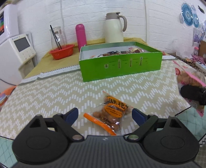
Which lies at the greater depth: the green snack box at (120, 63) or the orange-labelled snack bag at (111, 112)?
the green snack box
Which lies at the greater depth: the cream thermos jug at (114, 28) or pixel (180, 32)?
pixel (180, 32)
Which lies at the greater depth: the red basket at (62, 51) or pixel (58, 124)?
the red basket at (62, 51)
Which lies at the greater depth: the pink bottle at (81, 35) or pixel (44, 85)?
the pink bottle at (81, 35)
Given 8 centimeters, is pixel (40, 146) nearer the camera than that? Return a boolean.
true
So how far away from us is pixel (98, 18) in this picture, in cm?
58.4 centimeters
